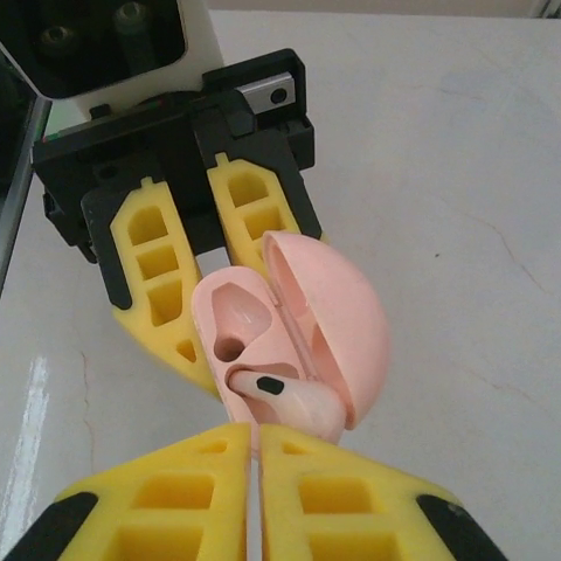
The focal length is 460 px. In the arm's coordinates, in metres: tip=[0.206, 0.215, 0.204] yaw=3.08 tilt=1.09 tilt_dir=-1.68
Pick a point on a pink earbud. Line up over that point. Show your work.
Pink earbud: at (310, 408)
Going straight down, the gripper lands at: (221, 547)
Error right in the picture ≈ 0.011 m
Error up in the picture ≈ 0.005 m
Picture right, in the arm's axes = (cos(yaw), sin(yaw)) = (cos(3.08), sin(3.08)) = (-0.998, 0.062)
Picture up, in the arm's axes = (-sin(yaw), cos(yaw)) = (-0.062, -0.998)
Move = error right × picture right + error up × picture up = 0.011 × (-0.998, 0.062) + 0.005 × (-0.062, -0.998) = (-0.011, -0.004) m
New position = tip + move = (0.206, 0.215) + (-0.011, -0.004) = (0.195, 0.211) m
Distance to move = √((-0.011)² + (-0.004)²) = 0.012 m
Lined up already (within 0.02 m)? 0.012 < 0.02, so yes
